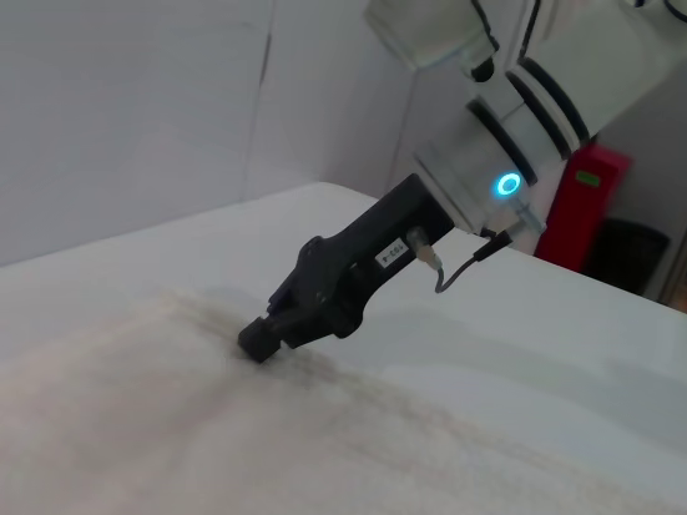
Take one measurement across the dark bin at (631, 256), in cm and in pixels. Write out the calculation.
Physical size ~ 23.4 cm
Opposite edges: (593, 241), (658, 267)
Apparent size = sqrt((658 - 593)**2 + (267 - 241)**2) = 70 px
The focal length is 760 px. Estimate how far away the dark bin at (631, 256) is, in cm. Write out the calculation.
Distance from the camera = focal length * physical size / apparent size = 760 * 23.4 / 70 = 254.1 cm
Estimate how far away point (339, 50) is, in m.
0.78
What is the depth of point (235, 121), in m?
0.67
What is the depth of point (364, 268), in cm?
42.0
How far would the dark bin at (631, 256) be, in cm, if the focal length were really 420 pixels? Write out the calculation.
Distance from the camera = focal length * physical size / apparent size = 420 * 23.4 / 70 = 140.4 cm
